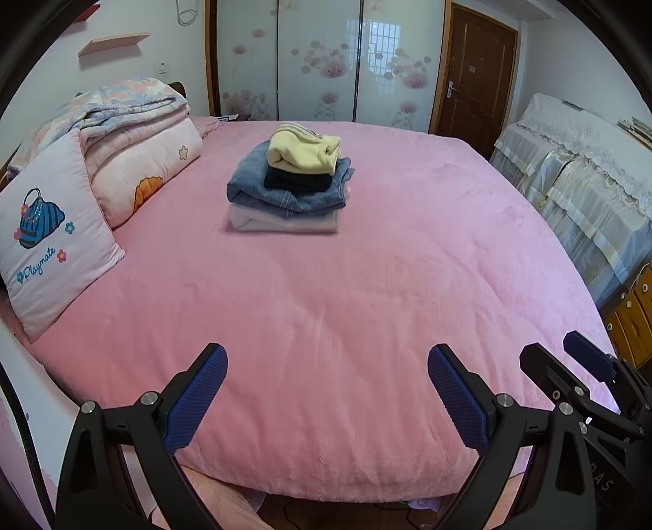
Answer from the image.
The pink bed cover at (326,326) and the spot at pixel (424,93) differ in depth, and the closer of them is the pink bed cover at (326,326).
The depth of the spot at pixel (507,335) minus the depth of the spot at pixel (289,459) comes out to 12 centimetres.
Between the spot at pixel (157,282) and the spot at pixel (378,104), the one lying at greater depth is the spot at pixel (378,104).
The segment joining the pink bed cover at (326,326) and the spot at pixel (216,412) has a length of 21 centimetres.
